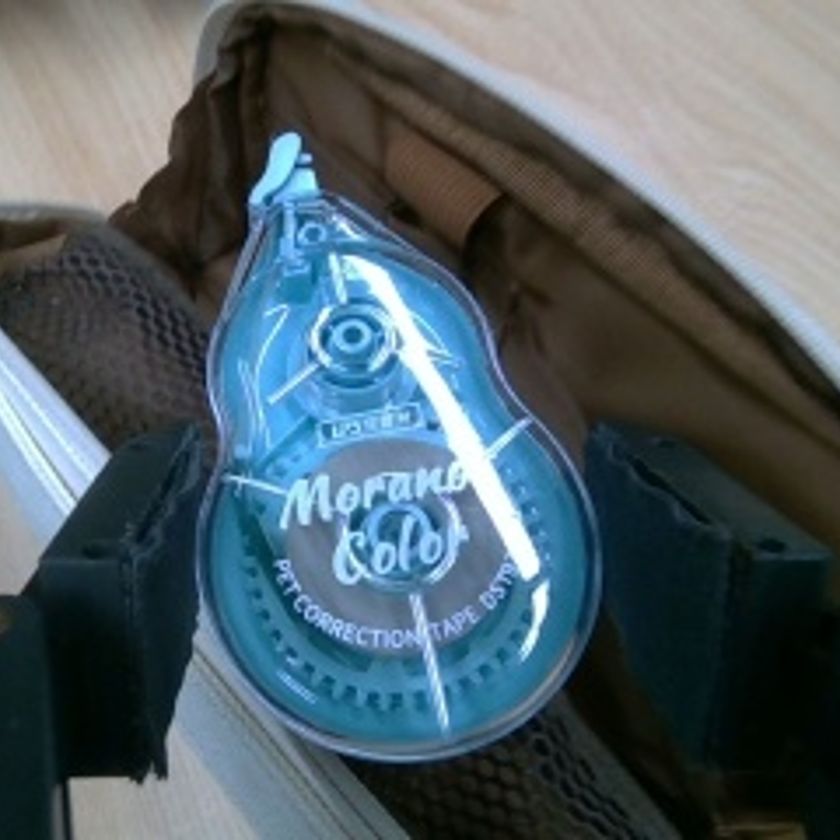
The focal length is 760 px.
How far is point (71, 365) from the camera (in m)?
0.163
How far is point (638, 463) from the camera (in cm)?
8.4
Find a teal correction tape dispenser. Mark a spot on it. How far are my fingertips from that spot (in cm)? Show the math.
Where the fingertips would meet: pixel (388, 463), depth ≈ 11.2 cm
Teal correction tape dispenser: pixel (397, 533), depth ≈ 8.0 cm
Forward = object depth - fingertip depth = 8.0 - 11.2 = -3.2 cm
Right of the fingertips ≈ -0.2 cm
Down from the fingertips ≈ 0.5 cm
Total distance = √(forward² + right² + down²) = √((-3.2)² + (-0.2)² + 0.5²) = 3.2 cm
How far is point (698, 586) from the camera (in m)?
0.072
